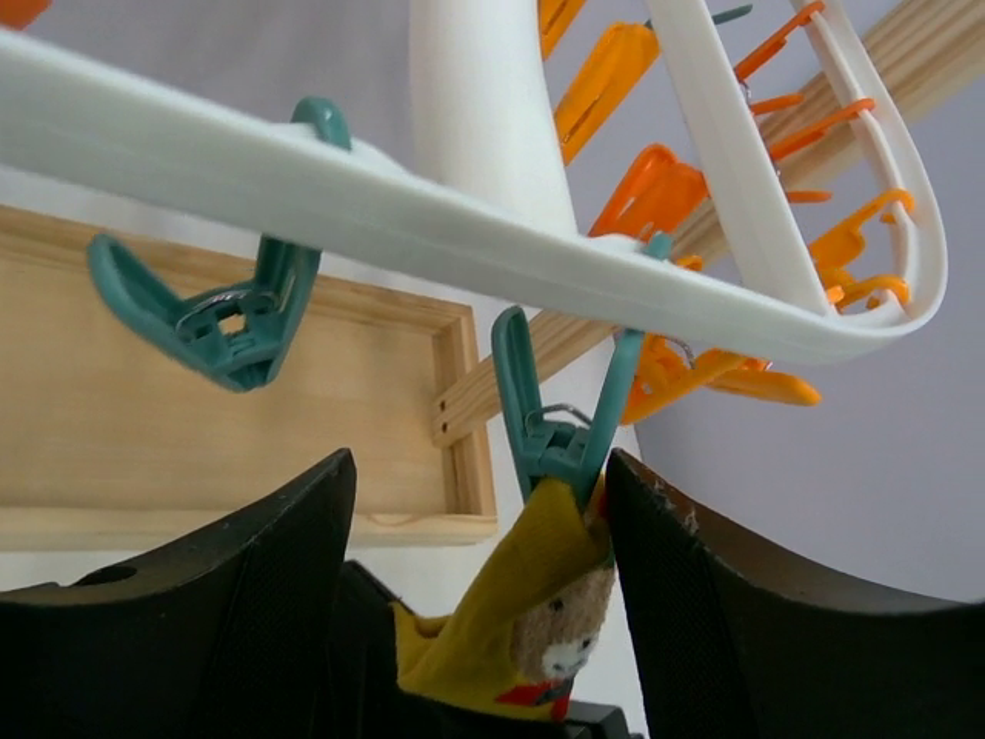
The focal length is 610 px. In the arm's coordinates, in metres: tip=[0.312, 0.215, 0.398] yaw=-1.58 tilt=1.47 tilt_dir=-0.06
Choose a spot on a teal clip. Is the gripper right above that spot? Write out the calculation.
Teal clip: pixel (559, 450)
Where the gripper would land: (477, 456)
Error right in the picture ≈ 0.006 m
Error up in the picture ≈ -0.008 m
Picture right, in the arm's axes = (cos(yaw), sin(yaw)) = (cos(-1.58), sin(-1.58)) = (-0.009, -1.000)
Picture up, in the arm's axes = (-sin(yaw), cos(yaw)) = (1.000, -0.009)
Move = error right × picture right + error up × picture up = 0.006 × (-0.009, -1.000) + (-0.008) × (1.000, -0.009) = (-0.008, -0.006) m
Target = tip + move = (0.312, 0.215) + (-0.008, -0.006) = (0.304, 0.209) m
Distance to move = √((-0.008)² + (-0.006)²) = 0.010 m
Lined up (within 0.02 m)? 0.010 < 0.02, so yes
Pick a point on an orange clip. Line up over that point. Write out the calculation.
Orange clip: pixel (627, 46)
Where the gripper would land: (477, 456)
Error right in the picture ≈ 0.034 m
Error up in the picture ≈ 0.149 m
Picture right, in the arm's axes = (cos(yaw), sin(yaw)) = (cos(-1.58), sin(-1.58)) = (-0.009, -1.000)
Picture up, in the arm's axes = (-sin(yaw), cos(yaw)) = (1.000, -0.009)
Move = error right × picture right + error up × picture up = 0.034 × (-0.009, -1.000) + 0.149 × (1.000, -0.009) = (0.149, -0.035) m
Target = tip + move = (0.312, 0.215) + (0.149, -0.035) = (0.461, 0.180) m
Distance to move = √(0.149² + (-0.035)²) = 0.153 m
Lined up before moving (within 0.02 m)? 0.153 ≥ 0.02, so no
